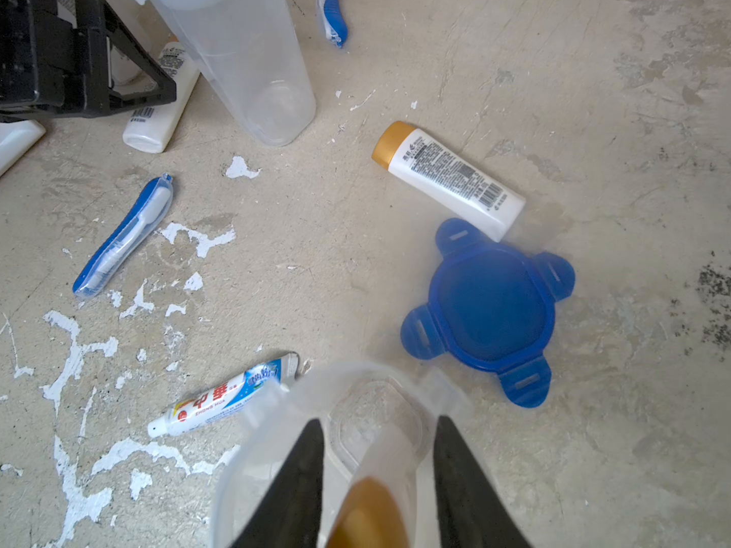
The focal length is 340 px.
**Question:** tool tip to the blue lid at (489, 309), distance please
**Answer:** 16.6 cm.

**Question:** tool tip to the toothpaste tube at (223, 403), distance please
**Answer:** 17.0 cm.

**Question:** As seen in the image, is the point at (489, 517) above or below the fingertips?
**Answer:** Below.

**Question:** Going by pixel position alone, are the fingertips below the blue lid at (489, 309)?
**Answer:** Yes.

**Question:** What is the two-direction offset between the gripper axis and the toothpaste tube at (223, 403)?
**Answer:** 10.1 cm left, then 10.0 cm down.

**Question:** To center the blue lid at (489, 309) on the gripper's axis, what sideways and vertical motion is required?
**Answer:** 7.8 cm right, then 5.9 cm down.

